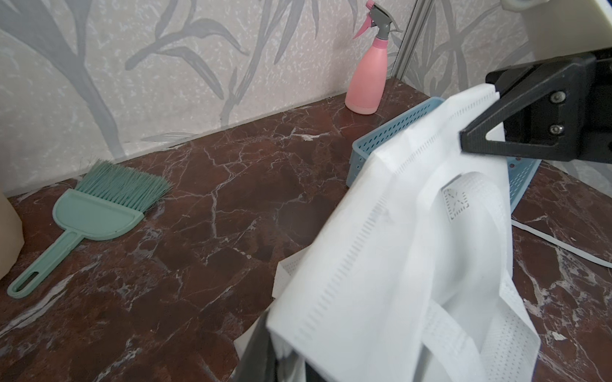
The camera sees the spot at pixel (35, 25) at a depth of 27.8cm.
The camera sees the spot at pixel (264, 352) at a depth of 7.2cm.
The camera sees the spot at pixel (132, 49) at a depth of 35.5cm.
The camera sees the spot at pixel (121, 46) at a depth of 34.4cm.
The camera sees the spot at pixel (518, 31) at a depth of 60.0cm.
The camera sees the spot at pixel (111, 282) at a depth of 28.2cm.
